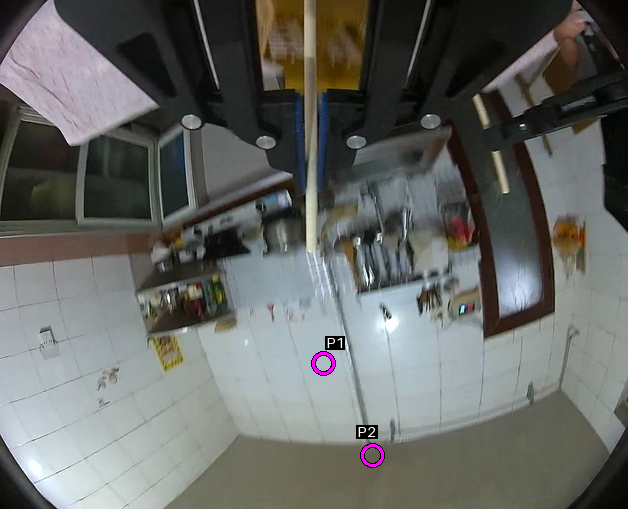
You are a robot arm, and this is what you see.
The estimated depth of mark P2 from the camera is 1.34m.
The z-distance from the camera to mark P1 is 1.57m.
